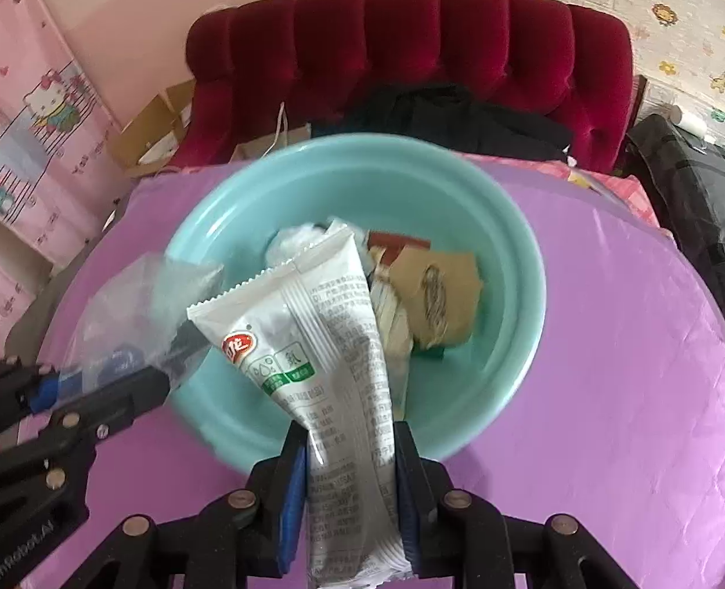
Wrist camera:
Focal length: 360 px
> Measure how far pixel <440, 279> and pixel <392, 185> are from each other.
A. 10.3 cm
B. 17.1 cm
A
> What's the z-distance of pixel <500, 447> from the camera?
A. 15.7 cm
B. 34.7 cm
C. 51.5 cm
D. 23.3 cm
D
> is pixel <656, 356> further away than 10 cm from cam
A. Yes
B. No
A
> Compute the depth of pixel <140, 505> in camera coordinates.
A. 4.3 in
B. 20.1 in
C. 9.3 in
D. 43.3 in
C
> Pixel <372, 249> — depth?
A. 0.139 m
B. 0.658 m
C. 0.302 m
C
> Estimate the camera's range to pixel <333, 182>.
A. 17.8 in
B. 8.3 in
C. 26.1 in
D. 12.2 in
D
